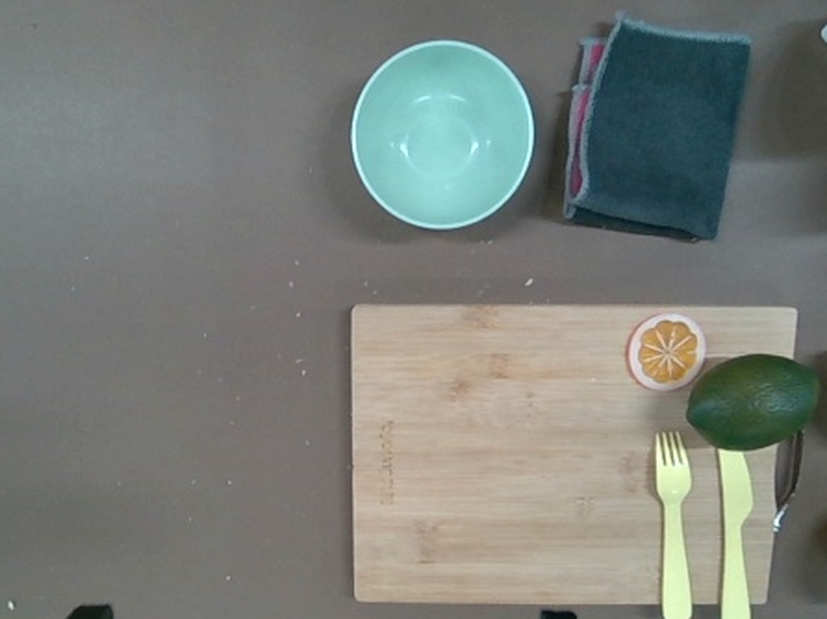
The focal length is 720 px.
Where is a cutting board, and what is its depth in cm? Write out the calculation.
Position in the image: (507, 427)
Edges: (573, 306), (573, 603)
Apparent span = 603 − 306 = 297 px
True span ≈ 23.6 cm
Depth = focal length × true span ÷ apparent span = 720 × 23.6 ÷ 297 = 57.2 cm
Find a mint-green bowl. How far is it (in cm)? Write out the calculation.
Position in the image: (444, 117)
Edges: (376, 200), (507, 69)
Apparent span = √((507 − 376)² + (200 − 69)²) = 185 px
True span ≈ 12.1 cm
Depth = focal length × true span ÷ apparent span = 720 × 12.1 ÷ 185 = 47.1 cm
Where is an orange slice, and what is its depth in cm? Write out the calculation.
Position in the image: (666, 345)
Edges: (627, 352), (705, 352)
Apparent span = 705 − 627 = 78 px
True span ≈ 5.7 cm
Depth = focal length × true span ÷ apparent span = 720 × 5.7 ÷ 78 = 52.6 cm
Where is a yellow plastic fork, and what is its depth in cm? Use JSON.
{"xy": [675, 479], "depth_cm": 53.6}
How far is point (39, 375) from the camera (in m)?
0.56
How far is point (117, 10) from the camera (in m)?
0.52
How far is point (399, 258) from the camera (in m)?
0.54
